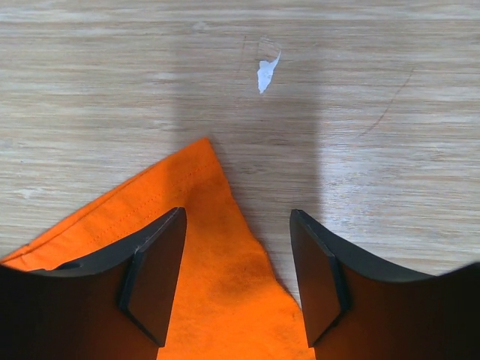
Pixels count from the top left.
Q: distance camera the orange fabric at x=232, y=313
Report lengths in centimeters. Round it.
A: 17
